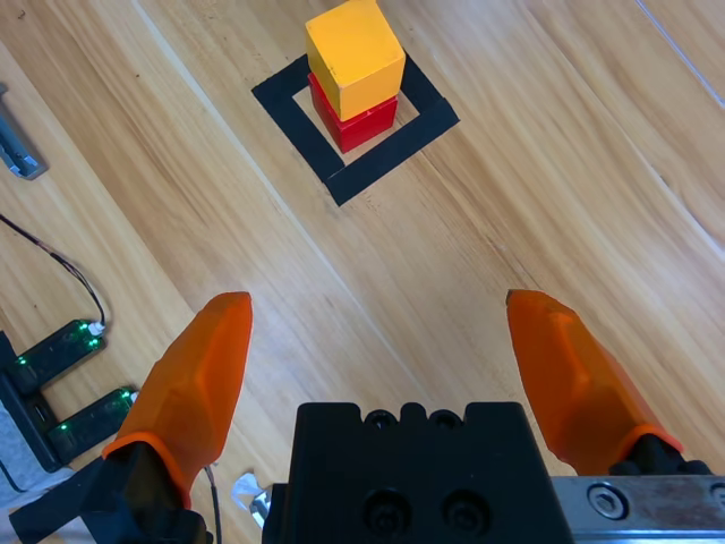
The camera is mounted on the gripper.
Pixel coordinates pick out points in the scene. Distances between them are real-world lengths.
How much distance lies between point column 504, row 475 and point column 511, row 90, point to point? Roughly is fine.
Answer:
Around 12 in.
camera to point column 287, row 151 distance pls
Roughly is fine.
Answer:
The camera is 12 in from point column 287, row 151.
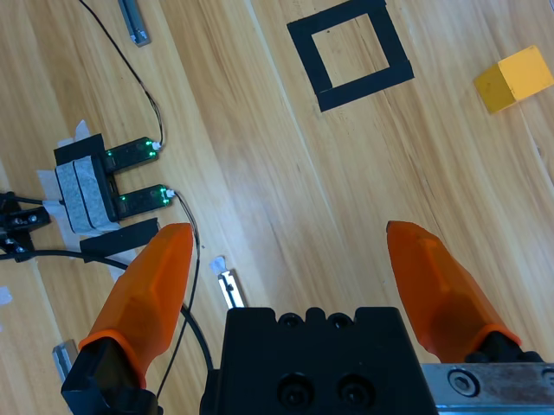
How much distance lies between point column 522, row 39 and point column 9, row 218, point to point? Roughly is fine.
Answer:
Around 22 in.
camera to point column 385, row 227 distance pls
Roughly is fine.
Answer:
The camera is 14 in from point column 385, row 227.
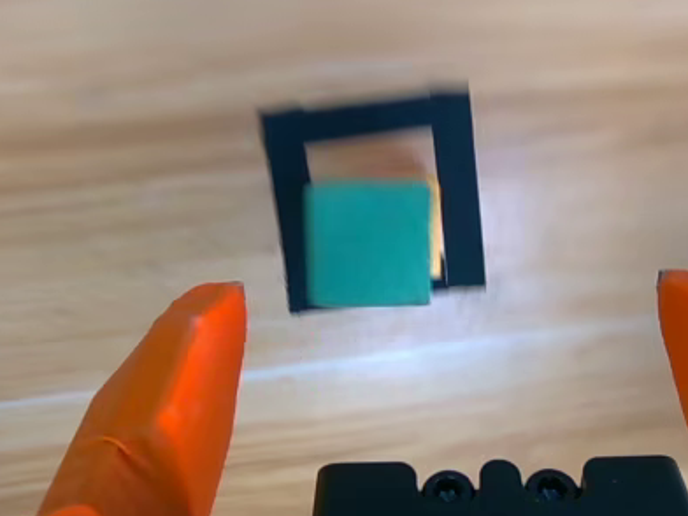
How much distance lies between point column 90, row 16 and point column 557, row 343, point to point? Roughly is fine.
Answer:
Around 11 in.
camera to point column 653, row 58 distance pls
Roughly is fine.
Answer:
The camera is 13 in from point column 653, row 58.
